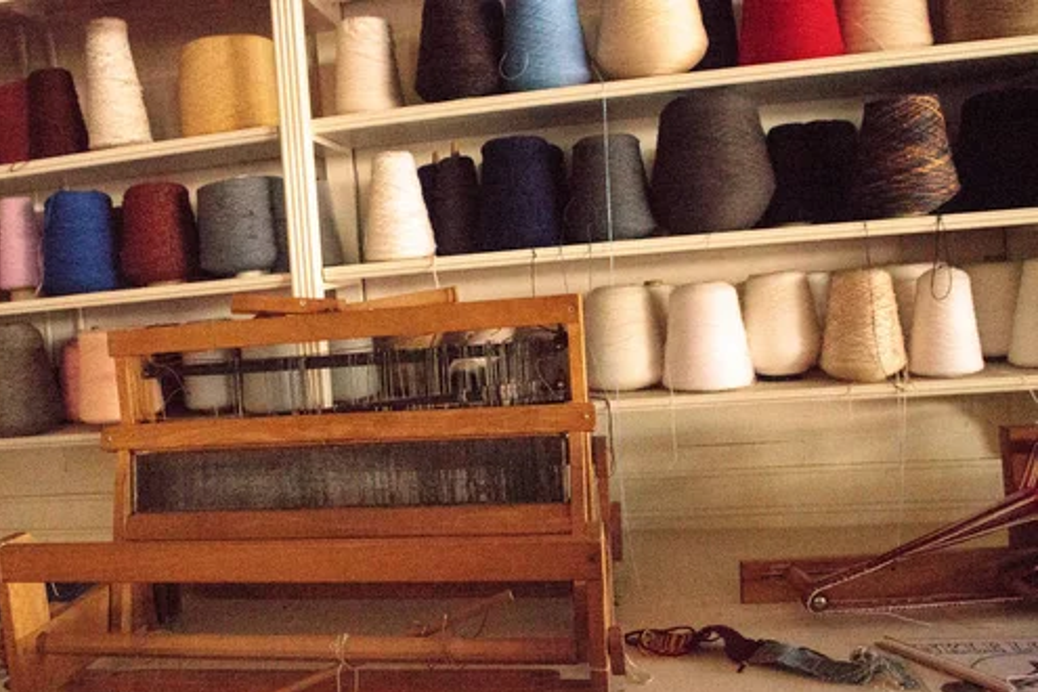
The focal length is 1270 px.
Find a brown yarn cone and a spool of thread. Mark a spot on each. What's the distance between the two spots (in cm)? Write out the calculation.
Brown yarn cone: at (862, 328), depth: about 173.7 cm
Spool of thread: at (711, 164), depth: about 173.8 cm
Gap across the image: about 30.4 cm
Depth gap = 173.8 - 173.7 = 0.1 cm
Total distance = sqrt(gap across the image^2 + depth gap^2) = sqrt(30.4^2 + 0.1^2) = 30.4 cm
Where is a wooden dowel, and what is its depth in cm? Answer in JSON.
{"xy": [946, 665], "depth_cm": 143.8}
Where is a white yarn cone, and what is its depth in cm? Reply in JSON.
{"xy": [114, 87], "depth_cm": 195.9}
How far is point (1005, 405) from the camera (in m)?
1.950
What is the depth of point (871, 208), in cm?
173.5
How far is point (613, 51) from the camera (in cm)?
178.3
